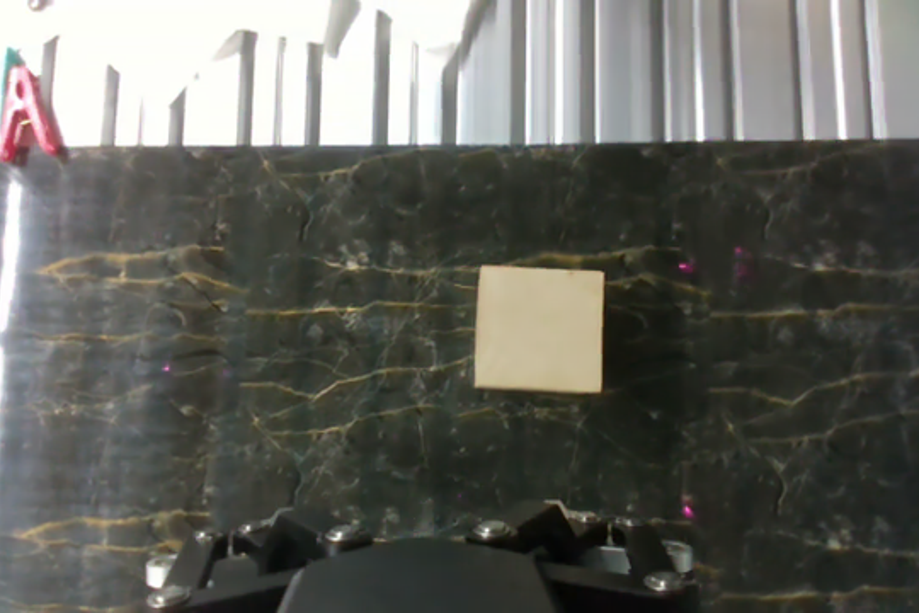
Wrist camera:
Input: narrower than 1 inch, the pale square?
[1] No
[2] Yes
Output: [1] No
